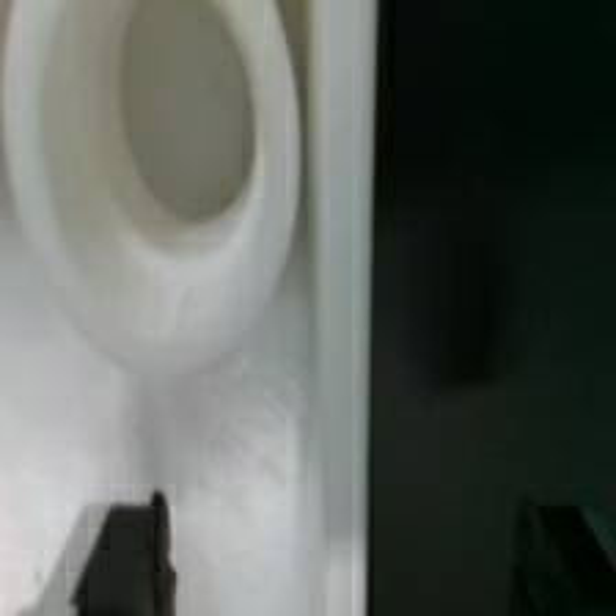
* **camera depth of the spot at pixel (x=127, y=125) (m):** 0.083
* **spatial distance the spot at pixel (x=232, y=391) to the spot at pixel (x=430, y=149) (m):** 0.052
* **dist the spot at pixel (x=397, y=411) to the spot at pixel (x=512, y=169) (m):** 0.039
* **sensor-to-spot at pixel (x=232, y=391) distance (m):** 0.097
* **the spot at pixel (x=430, y=149) depth (from camera) (m):** 0.091
